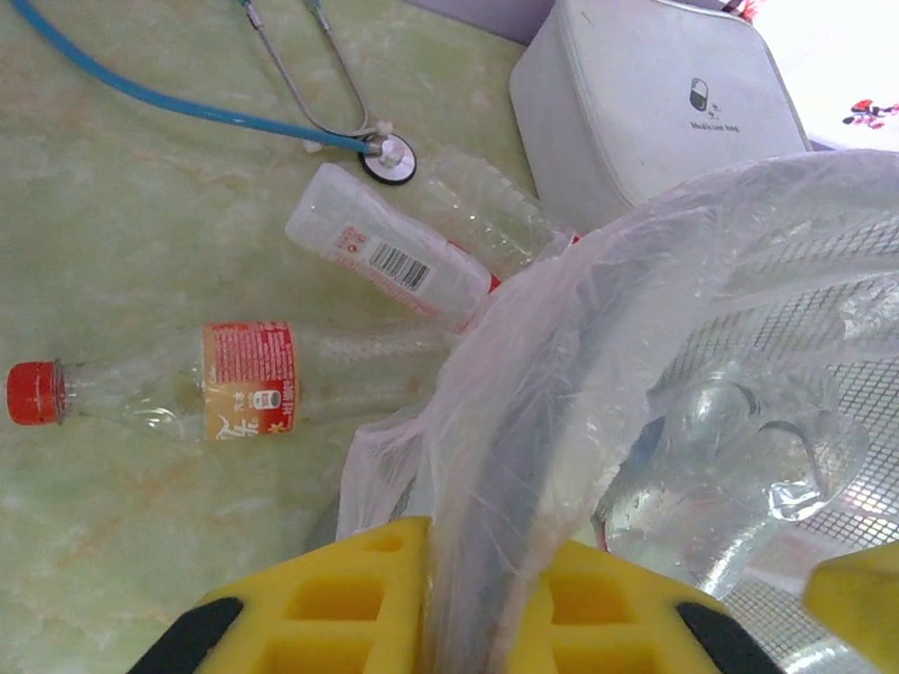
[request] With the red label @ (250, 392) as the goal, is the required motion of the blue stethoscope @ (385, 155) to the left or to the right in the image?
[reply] left
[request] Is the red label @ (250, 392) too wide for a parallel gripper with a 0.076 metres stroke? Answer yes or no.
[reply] no
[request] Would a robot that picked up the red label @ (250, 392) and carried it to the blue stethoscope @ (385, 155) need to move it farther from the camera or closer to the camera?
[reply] farther
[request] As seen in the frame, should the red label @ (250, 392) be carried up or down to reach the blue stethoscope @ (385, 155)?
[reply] up
